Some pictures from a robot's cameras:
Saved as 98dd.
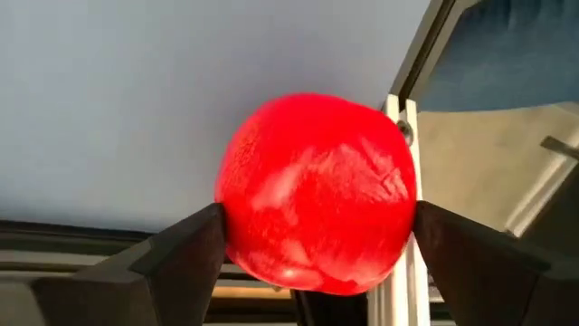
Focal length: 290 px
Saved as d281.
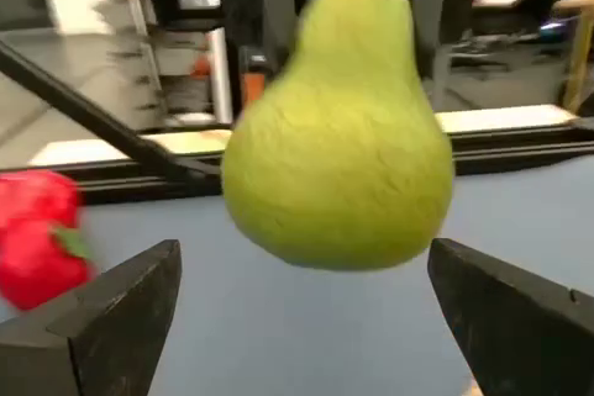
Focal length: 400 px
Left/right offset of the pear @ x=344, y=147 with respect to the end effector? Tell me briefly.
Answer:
It's 0.011 m to the right.
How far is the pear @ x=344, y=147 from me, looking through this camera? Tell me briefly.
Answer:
That's 0.111 m.
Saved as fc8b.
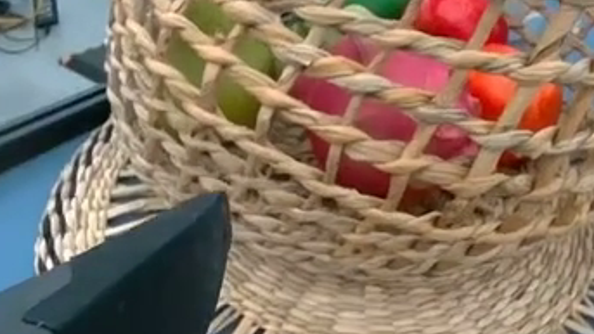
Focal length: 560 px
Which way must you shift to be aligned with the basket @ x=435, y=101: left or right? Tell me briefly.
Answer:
That's right.
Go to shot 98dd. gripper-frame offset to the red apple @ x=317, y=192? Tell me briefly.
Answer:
0.002 m to the left, 0.017 m up and 0.015 m back.
